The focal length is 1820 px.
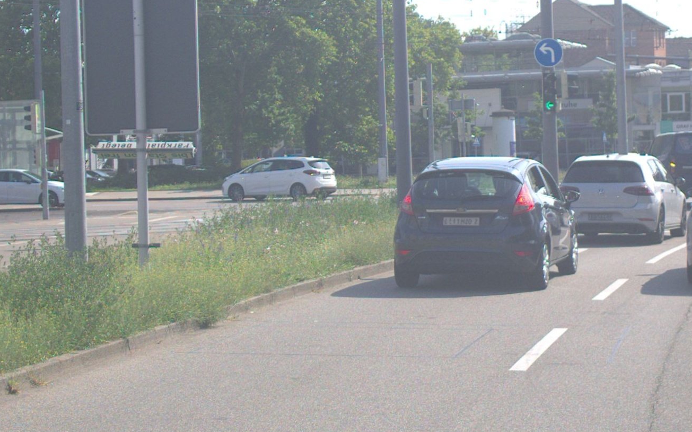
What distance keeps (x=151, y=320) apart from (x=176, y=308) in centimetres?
74

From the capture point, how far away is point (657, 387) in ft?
39.0

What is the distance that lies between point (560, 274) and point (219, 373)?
7662 millimetres

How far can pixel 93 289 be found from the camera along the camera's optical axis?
13516mm

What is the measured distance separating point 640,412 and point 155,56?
9280 mm

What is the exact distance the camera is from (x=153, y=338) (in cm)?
1397

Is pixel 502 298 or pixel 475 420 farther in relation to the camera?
pixel 502 298

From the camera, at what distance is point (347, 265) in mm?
20791

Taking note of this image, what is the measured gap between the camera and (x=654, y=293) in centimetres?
1928

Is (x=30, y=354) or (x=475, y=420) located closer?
(x=475, y=420)

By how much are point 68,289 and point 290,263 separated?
6429mm

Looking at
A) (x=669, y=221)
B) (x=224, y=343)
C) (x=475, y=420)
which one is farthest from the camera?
(x=669, y=221)

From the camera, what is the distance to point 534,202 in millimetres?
19252

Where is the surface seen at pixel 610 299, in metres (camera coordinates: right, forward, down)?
(2.69, 18.49, 0.84)

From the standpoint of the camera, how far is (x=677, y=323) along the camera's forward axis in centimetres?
1606

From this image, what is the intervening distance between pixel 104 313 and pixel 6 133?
6467 cm

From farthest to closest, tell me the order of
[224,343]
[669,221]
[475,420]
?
1. [669,221]
2. [224,343]
3. [475,420]

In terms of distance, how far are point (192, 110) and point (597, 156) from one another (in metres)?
12.1

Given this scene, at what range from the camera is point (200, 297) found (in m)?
15.3

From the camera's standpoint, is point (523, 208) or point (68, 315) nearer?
point (68, 315)

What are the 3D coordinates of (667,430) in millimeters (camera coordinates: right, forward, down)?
(1779, 10092, 1176)

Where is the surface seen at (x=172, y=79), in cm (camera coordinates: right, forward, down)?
(-181, 1884, -141)

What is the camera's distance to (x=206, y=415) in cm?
1074
